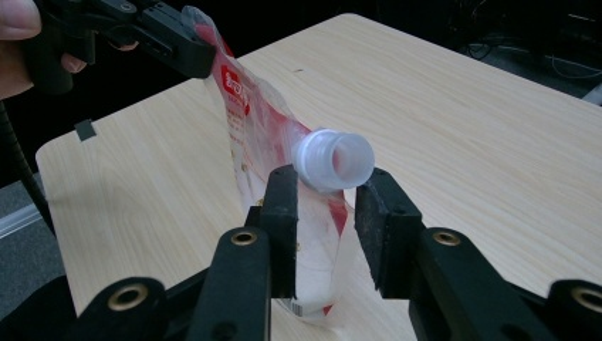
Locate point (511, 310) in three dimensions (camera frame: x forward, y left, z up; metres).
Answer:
(0.050, -0.034, -0.023)

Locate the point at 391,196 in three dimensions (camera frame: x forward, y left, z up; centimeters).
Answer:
(8.2, -2.4, -0.7)

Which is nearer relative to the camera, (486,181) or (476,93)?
(486,181)

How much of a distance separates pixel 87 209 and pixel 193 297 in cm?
34.7

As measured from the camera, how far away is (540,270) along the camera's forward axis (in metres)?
0.260

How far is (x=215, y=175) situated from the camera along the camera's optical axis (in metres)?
0.358

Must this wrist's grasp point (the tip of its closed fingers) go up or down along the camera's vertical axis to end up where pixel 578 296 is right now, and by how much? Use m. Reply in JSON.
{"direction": "down", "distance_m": 0.016}

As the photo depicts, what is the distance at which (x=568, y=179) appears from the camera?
12.52 inches

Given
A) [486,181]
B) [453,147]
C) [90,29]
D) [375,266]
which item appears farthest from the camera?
[453,147]

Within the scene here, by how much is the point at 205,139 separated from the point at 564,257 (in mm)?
395

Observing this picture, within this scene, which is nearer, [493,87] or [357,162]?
[357,162]

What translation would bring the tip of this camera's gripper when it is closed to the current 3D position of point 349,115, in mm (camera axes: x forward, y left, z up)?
(299, -57, 79)

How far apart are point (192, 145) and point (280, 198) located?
344 millimetres

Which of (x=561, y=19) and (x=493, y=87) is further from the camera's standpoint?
(x=561, y=19)

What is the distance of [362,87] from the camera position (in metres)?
0.450

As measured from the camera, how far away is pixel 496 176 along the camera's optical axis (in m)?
0.327

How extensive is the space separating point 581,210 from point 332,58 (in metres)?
0.377

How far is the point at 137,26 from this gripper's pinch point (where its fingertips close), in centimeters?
15.3

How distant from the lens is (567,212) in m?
0.294

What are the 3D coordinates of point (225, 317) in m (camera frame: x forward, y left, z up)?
(0.048, 0.012, -0.023)

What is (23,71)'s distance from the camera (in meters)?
0.215

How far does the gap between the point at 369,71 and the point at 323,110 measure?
117mm

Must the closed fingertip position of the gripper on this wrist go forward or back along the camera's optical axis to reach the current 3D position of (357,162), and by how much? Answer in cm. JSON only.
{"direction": "back", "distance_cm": 2.9}

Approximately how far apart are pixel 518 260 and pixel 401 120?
0.204 meters

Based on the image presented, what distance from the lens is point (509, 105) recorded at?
0.401 metres

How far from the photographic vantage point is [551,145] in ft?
1.150

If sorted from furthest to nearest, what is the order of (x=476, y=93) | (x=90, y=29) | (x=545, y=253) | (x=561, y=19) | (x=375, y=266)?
(x=561, y=19) → (x=476, y=93) → (x=545, y=253) → (x=90, y=29) → (x=375, y=266)
